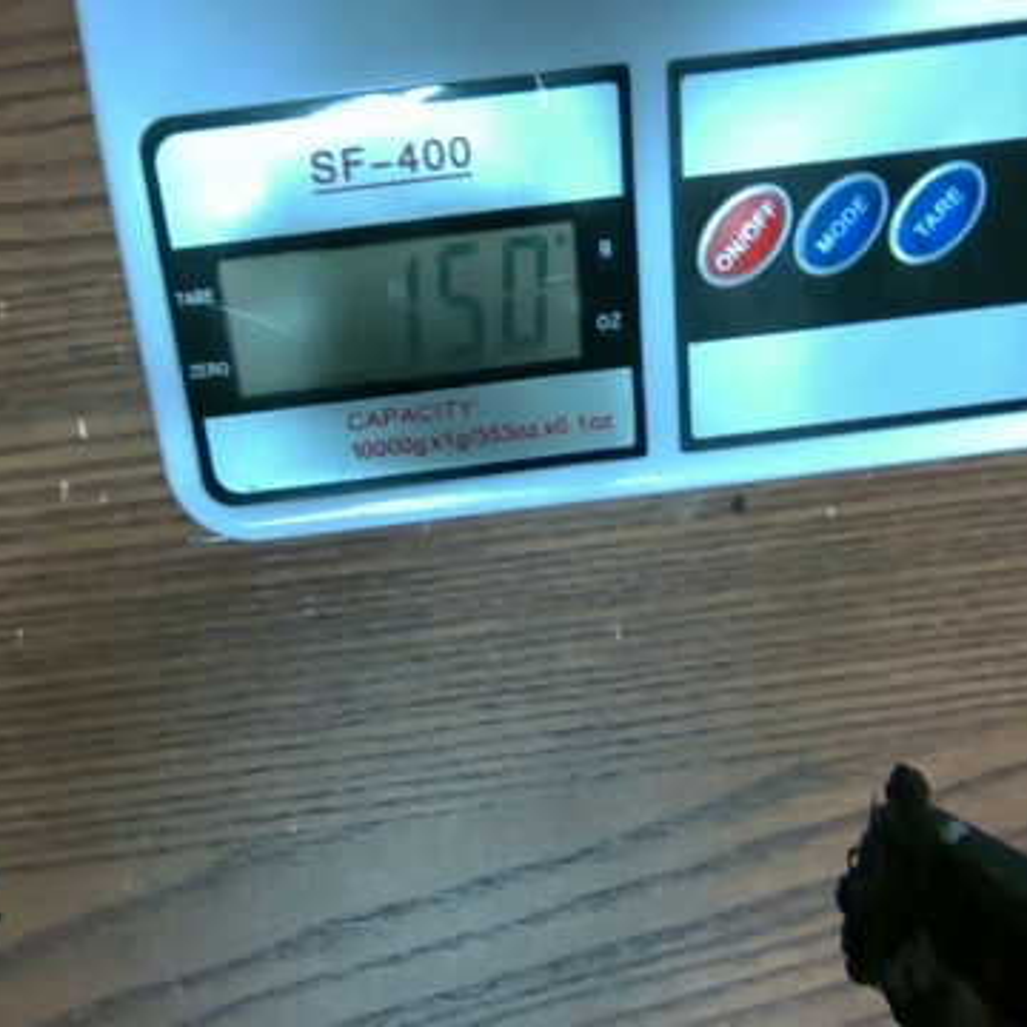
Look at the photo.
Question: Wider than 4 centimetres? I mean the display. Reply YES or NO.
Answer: NO

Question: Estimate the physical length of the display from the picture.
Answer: Looks like 5.1 centimetres.

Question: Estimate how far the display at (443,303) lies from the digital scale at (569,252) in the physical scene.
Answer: It's about 2.0 centimetres.

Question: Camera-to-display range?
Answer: About 13.5 centimetres from the camera.

